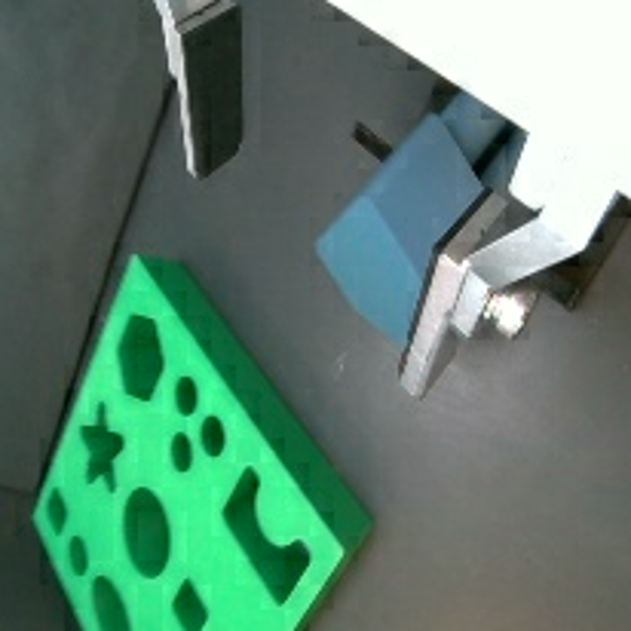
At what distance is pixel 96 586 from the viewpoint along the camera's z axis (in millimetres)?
389

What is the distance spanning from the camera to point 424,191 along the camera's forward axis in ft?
0.609

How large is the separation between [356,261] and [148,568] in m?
0.274

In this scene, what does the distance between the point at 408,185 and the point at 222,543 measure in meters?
0.229

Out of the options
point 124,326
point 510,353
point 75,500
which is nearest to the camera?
point 510,353

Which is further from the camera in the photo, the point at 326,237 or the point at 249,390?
the point at 249,390

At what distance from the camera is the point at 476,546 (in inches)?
11.54

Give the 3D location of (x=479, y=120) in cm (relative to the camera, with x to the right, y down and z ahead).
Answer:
(6.6, -5.9, 20.4)

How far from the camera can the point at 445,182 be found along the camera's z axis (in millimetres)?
189

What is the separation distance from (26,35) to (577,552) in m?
0.468

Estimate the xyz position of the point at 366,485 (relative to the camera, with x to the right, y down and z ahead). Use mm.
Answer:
(34, 87, 326)

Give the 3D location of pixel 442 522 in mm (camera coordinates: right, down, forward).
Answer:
(79, 97, 302)

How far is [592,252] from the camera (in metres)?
0.263

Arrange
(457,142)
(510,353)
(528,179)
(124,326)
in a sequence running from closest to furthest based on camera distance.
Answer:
(528,179), (457,142), (510,353), (124,326)

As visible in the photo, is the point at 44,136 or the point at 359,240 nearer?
the point at 359,240

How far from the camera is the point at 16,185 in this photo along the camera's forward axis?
1.313 ft

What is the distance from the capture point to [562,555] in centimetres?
27.2

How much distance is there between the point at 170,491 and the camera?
1.130 ft

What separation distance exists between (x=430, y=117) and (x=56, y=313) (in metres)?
0.394

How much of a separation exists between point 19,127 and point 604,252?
1.405ft

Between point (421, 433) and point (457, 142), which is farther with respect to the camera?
point (421, 433)

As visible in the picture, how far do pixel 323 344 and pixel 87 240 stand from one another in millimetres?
243

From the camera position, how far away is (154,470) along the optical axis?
352 millimetres
